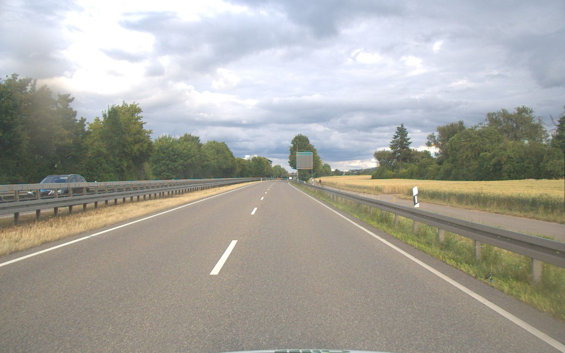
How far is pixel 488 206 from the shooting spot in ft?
90.2

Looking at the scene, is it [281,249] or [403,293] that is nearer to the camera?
[403,293]

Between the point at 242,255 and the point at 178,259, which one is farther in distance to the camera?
the point at 242,255

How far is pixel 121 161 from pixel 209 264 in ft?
190

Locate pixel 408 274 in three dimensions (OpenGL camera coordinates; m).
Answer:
(1.93, -1.53, -7.54)

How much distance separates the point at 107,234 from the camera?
484 inches

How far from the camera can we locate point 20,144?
119 ft

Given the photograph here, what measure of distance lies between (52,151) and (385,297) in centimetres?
4215

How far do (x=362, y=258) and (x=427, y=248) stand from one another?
1989mm

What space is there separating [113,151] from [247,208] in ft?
139

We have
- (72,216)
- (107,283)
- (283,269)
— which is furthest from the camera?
(72,216)

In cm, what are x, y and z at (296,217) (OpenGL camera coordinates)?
(34, -159, -1810)

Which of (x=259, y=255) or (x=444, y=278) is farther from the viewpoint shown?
(x=259, y=255)

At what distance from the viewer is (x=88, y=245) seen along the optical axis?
10.3 meters

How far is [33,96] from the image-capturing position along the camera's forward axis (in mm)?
39757

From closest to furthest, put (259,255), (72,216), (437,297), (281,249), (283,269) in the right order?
(437,297)
(283,269)
(259,255)
(281,249)
(72,216)

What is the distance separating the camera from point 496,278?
7269 mm

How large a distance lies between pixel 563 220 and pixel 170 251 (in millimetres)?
16607

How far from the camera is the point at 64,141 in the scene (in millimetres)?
42331

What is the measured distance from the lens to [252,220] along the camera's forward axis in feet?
54.3

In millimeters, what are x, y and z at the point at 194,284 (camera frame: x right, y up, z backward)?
(-1306, -1499, -6724)

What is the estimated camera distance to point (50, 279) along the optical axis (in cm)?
700

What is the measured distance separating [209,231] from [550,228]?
12747 millimetres
